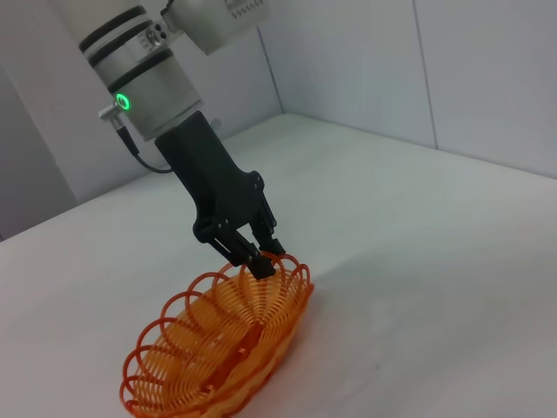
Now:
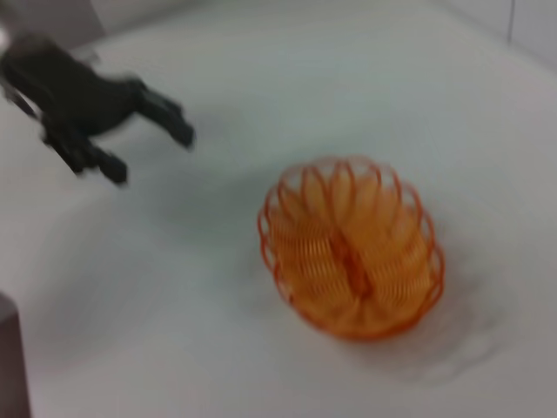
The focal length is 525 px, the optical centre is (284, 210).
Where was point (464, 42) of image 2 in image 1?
[403, 160]
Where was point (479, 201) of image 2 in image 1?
[437, 271]
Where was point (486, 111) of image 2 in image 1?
[431, 203]
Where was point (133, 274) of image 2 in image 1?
[95, 395]
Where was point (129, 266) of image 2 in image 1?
[91, 389]
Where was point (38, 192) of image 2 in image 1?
[3, 340]
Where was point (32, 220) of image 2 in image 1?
out of view
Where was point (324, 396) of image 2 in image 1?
out of view
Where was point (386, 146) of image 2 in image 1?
[345, 243]
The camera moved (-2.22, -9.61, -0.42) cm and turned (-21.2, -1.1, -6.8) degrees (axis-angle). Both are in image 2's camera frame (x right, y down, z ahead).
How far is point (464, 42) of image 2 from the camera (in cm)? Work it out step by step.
Match in image 1: (403, 160)
Lens distortion: small
Corrected for the turn = (403, 160) rotated by (21.2, 1.1, 6.8) degrees = (445, -36)
Disparity in y = -36 - 42 = -78 px
Pixels from centre = -36 - 210 = -246 px
Depth = (focal length * move down - pixels from centre * move ahead) / disparity = (525 * (-9.61) - (-246) * (-0.42)) / (-78) = (-5045.25 - 103.32) / (-78) = -5148.57 / (-78) = 66.0 cm
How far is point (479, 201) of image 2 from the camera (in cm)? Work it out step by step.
Match in image 1: (437, 271)
Lens distortion: small
Corrected for the turn = (437, 271) rotated by (21.2, 1.1, 6.8) degrees = (455, 93)
Disparity in y = 93 - 201 = -108 px
Pixels from centre = 93 - 210 = -117 px
Depth = (focal length * move down - pixels from centre * move ahead) / disparity = (525 * (-9.61) - (-117) * (-0.42)) / (-108) = (-5045.25 - 49.14) / (-108) = -5094.39 / (-108) = 47.2 cm
